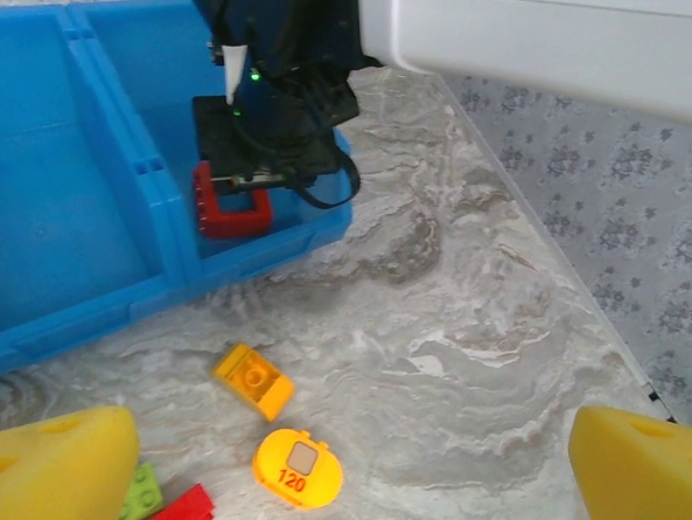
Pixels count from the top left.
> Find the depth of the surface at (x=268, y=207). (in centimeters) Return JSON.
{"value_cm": 41.2}
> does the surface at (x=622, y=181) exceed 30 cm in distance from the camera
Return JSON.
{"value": true}
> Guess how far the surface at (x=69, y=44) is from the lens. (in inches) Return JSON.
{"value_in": 13.2}
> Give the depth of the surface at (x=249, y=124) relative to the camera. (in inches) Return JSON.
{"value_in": 11.4}
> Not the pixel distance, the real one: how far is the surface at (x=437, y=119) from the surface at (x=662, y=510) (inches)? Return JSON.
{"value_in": 23.2}
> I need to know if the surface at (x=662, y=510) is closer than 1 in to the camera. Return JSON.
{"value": false}
